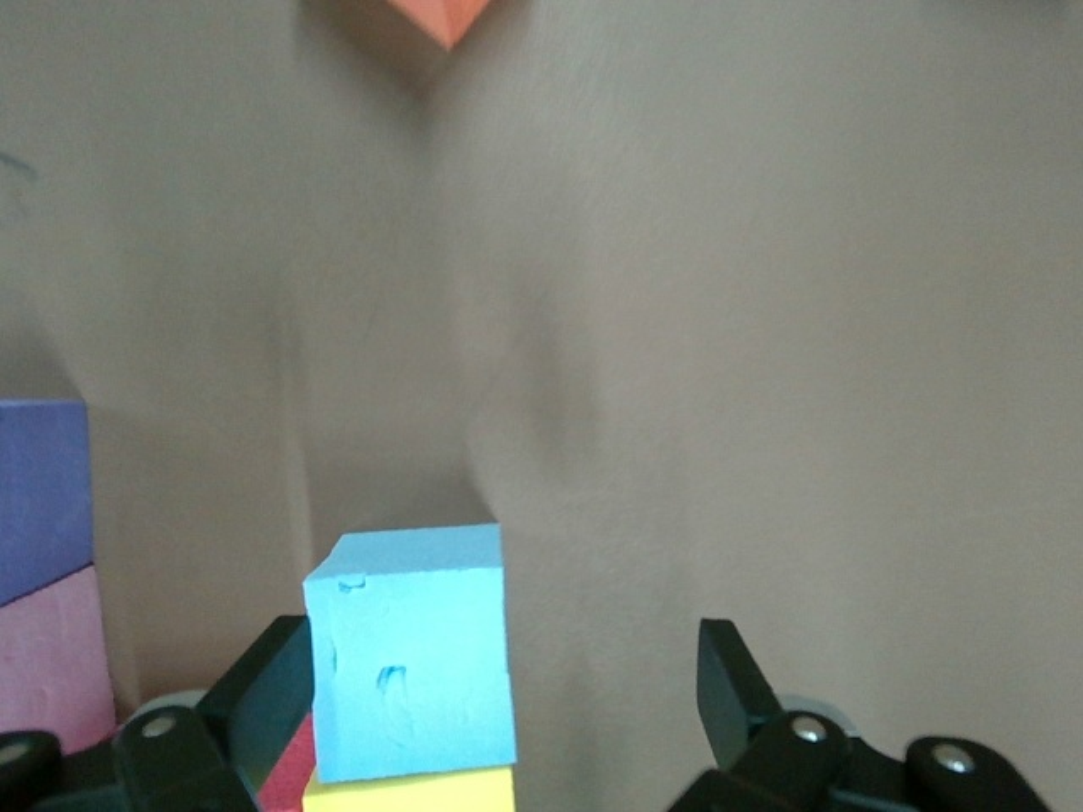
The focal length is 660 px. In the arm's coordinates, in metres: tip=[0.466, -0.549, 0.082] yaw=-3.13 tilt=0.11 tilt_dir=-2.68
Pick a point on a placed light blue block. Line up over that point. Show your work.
Placed light blue block: at (410, 652)
Spot straight below the gripper: (505, 652)
Error right in the image ≈ -0.024 m
Error up in the image ≈ 0.002 m
Image right, in the arm's axes = (cos(yaw), sin(yaw)) = (cos(-3.13), sin(-3.13)) = (-1.000, -0.012)
Image up, in the arm's axes = (-sin(yaw), cos(yaw)) = (0.012, -1.000)
Move = error right × image right + error up × image up = -0.024 × (-1.000, -0.012) + 0.002 × (0.012, -1.000) = (0.024, -0.002) m
New position = tip + move = (0.466, -0.549) + (0.024, -0.002) = (0.490, -0.551) m
Distance to move = √(0.024² + (-0.002)²) = 0.024 m
Lined up before the move (within 0.02 m)? 0.024 ≥ 0.02, so no
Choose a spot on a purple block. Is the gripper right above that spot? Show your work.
Purple block: at (36, 501)
Spot straight below the gripper: (505, 652)
Error right in the image ≈ -0.147 m
Error up in the image ≈ 0.037 m
Image right, in the arm's axes = (cos(yaw), sin(yaw)) = (cos(-3.13), sin(-3.13)) = (-1.000, -0.012)
Image up, in the arm's axes = (-sin(yaw), cos(yaw)) = (0.012, -1.000)
Move = error right × image right + error up × image up = -0.147 × (-1.000, -0.012) + 0.037 × (0.012, -1.000) = (0.147, -0.035) m
New position = tip + move = (0.466, -0.549) + (0.147, -0.035) = (0.613, -0.584) m
Distance to move = √(0.147² + (-0.035)²) = 0.151 m
Lined up (within 0.02 m)? 0.151 ≥ 0.02, so no
